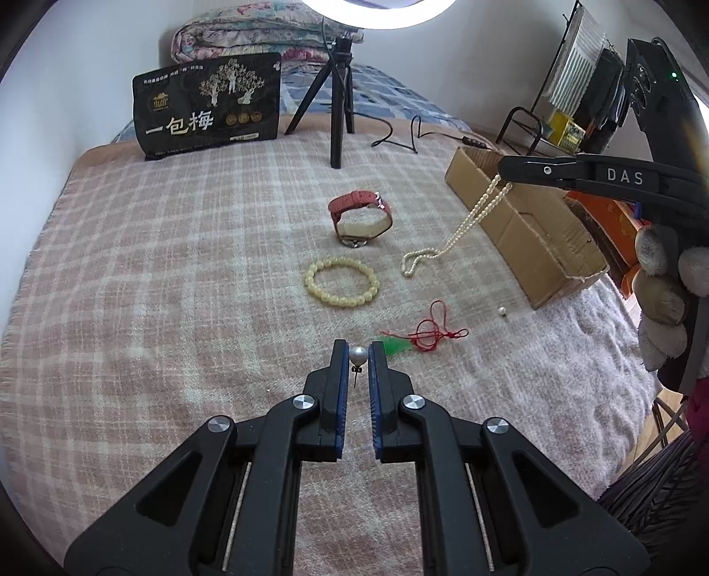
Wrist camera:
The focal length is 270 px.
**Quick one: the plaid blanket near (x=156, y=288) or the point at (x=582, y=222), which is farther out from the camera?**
The point at (x=582, y=222), it's more distant.

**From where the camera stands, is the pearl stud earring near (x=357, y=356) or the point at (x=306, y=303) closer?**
The pearl stud earring near (x=357, y=356), I think.

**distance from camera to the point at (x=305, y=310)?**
The depth is 0.213m.

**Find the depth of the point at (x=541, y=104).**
It's about 1.397m away.

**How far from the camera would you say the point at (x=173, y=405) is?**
Somewhere near 0.143m.

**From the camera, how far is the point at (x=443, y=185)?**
Maybe 0.384m.

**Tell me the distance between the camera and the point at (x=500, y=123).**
I'd say 1.743m.

